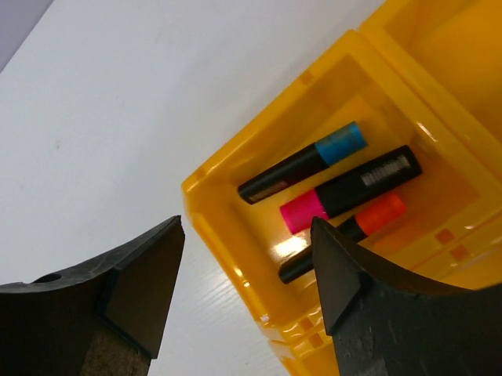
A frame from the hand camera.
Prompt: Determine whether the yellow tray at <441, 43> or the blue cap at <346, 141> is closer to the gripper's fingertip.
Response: The blue cap.

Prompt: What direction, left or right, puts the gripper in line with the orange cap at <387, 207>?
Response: Right.

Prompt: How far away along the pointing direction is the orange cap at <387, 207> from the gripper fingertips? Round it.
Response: About 0.04 metres.

